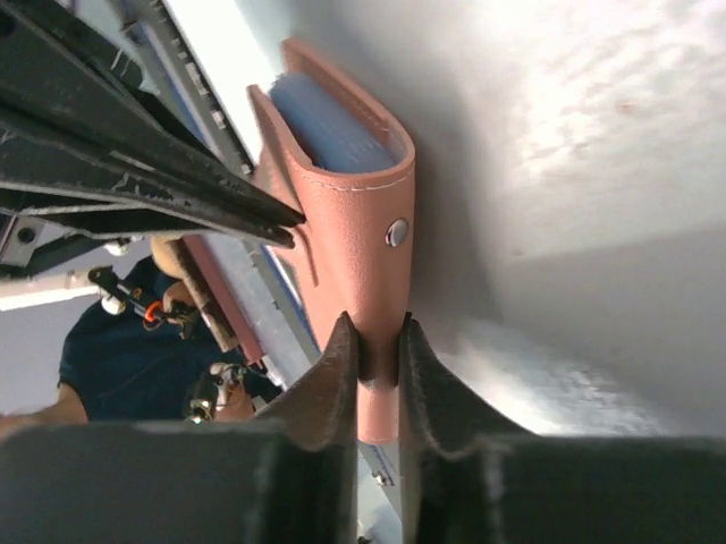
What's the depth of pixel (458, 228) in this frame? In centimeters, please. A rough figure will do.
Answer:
11 centimeters
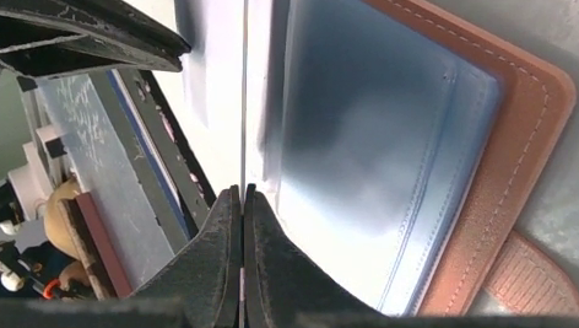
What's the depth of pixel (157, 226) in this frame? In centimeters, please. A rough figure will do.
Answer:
42 centimeters
